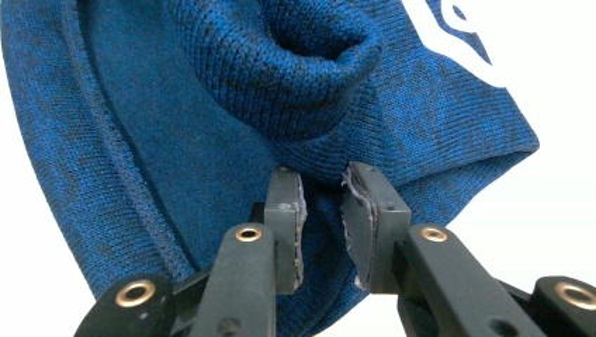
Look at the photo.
Tell me the distance from the camera to the spot at pixel <412, 121>. In centimeters, please. Roughly is fine. Tell me briefly.
Answer: 13 centimeters from the camera.
Is the separation between the spot at pixel <131, 84> and the camera under 30 centimeters? (Y/N)
Answer: Y
Please determine whether the spot at pixel <208, 229> is closer to the camera than the spot at pixel <588, 89>. (Y/N)
Answer: Y
Which is further off, the spot at pixel <318, 245> or the spot at pixel <159, 17>? Answer in a sentence.
Answer: It's the spot at pixel <159, 17>.
